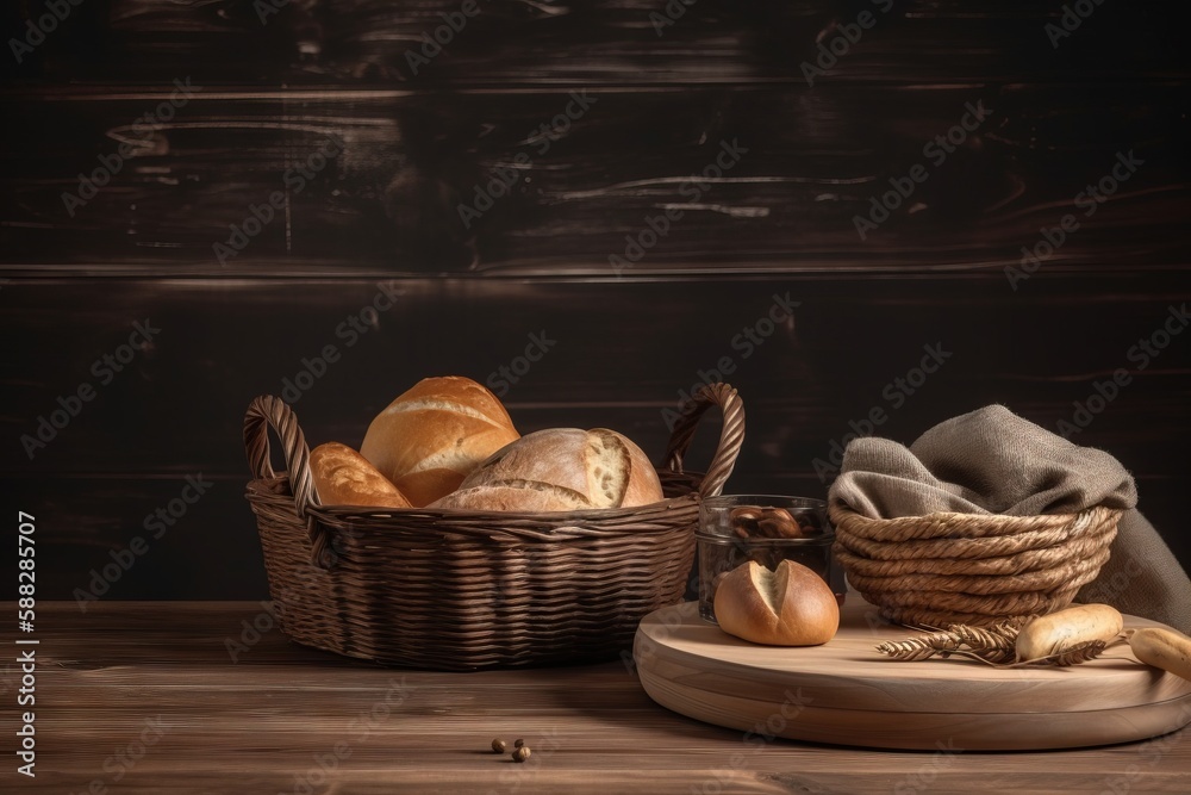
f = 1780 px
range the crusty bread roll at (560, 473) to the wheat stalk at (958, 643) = 0.33 m
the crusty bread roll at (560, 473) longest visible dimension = 0.17 m
